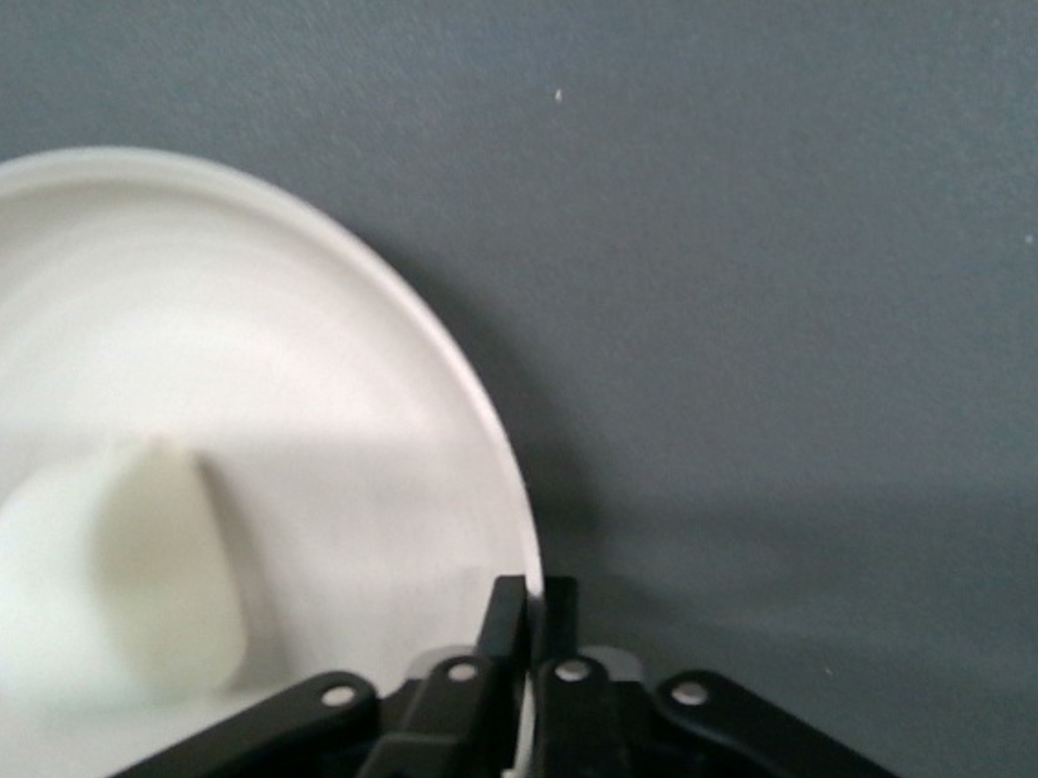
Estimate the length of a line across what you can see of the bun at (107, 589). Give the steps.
True span ~ 6.5 cm
Edges: (96, 452), (118, 709)
Span in the image = sqrt((118 - 96)**2 + (709 - 452)**2) = 258 px
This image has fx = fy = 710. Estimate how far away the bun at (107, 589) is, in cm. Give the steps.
Distance = focal length * true span / span in the image = 710 * 6.5 / 258 = 17.9 cm
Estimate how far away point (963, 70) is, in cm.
15.4
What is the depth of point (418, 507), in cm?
18.0
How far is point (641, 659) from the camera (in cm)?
18.1
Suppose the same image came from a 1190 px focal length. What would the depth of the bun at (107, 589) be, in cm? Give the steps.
Distance = focal length * true span / span in the image = 1190 * 6.5 / 258 = 30.0 cm
